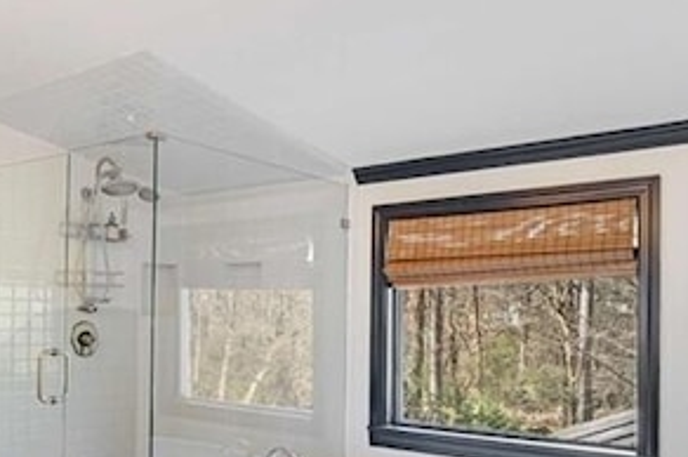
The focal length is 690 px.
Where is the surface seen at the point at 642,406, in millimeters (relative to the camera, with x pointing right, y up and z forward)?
(1219, -723, 2619)

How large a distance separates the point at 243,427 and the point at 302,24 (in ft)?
6.65

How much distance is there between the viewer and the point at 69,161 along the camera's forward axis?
12.4 ft

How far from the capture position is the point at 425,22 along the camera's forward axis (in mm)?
2271

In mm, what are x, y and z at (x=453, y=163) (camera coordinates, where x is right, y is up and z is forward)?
(536, 300, 3300)

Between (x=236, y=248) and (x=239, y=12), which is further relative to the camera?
(x=236, y=248)

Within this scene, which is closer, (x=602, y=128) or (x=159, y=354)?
(x=602, y=128)

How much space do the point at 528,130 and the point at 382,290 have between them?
1137mm

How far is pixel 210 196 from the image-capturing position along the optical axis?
12.2 feet

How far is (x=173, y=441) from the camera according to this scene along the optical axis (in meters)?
3.48

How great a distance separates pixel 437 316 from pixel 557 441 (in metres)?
0.86

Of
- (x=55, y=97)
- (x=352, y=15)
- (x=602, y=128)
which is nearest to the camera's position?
(x=352, y=15)

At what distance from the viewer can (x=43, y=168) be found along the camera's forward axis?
3783mm

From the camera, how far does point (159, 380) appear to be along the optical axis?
3675 millimetres

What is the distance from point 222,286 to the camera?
369 cm

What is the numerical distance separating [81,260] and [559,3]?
2.70 m

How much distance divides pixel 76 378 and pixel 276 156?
1.53 metres

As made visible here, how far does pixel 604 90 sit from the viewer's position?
2.50 meters

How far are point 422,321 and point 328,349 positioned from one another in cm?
52

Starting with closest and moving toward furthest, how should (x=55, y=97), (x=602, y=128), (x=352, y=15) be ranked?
(x=352, y=15) → (x=602, y=128) → (x=55, y=97)

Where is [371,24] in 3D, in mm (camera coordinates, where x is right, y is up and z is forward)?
(105, 649, 2341)

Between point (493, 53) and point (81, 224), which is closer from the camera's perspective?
point (493, 53)

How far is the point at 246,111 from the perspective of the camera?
3131 millimetres
